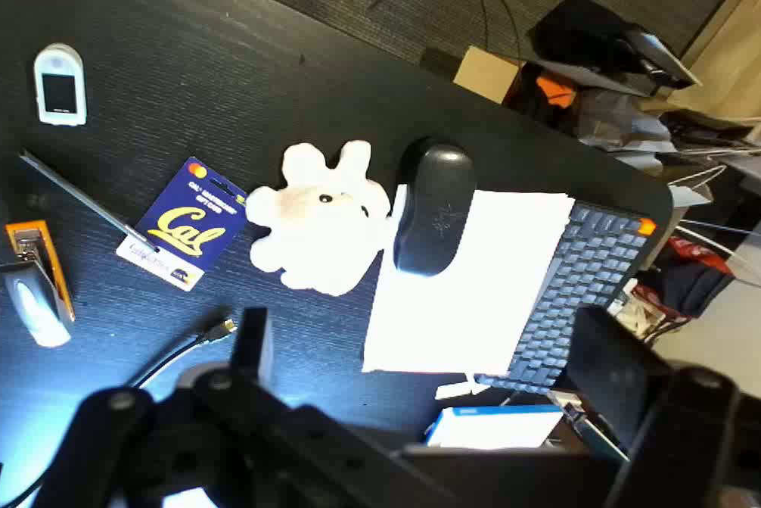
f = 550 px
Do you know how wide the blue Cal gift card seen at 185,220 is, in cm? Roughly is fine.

Around 9 cm across.

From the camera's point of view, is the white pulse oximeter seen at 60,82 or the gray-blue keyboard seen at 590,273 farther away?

It's the gray-blue keyboard.

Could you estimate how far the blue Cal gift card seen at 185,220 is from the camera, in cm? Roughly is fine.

59 cm, roughly.

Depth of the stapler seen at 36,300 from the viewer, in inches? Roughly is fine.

Roughly 20 in from the viewpoint.

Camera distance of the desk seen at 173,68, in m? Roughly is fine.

The depth is 0.51 m.

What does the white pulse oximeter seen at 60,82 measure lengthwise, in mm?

That's around 68 mm.

